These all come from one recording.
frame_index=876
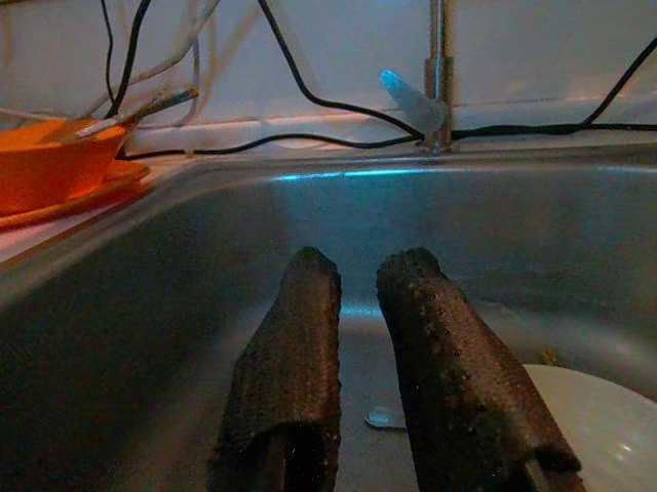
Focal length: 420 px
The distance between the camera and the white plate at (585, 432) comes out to 0.302 m.
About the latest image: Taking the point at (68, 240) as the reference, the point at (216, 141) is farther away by 0.232 m.
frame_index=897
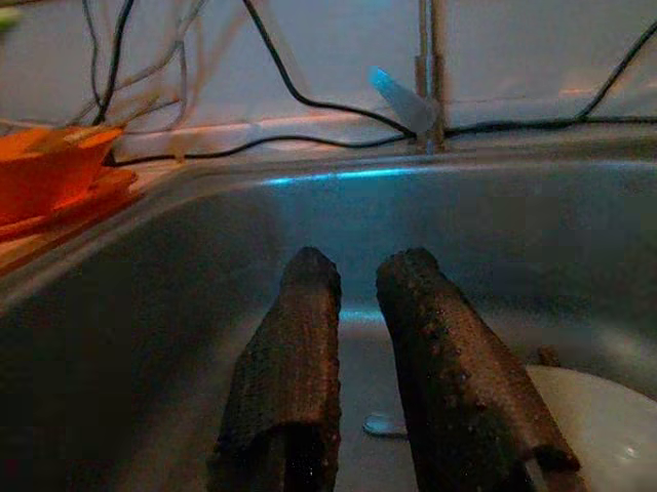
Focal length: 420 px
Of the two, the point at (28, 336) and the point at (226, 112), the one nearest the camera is the point at (28, 336).
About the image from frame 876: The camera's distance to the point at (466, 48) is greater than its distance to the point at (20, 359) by 0.186 m.
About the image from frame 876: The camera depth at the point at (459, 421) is 0.059 m.
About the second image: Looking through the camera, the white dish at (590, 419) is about 0.300 m away.
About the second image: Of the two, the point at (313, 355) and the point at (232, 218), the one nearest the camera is the point at (313, 355).
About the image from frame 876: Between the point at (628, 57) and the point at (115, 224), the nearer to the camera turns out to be the point at (115, 224).
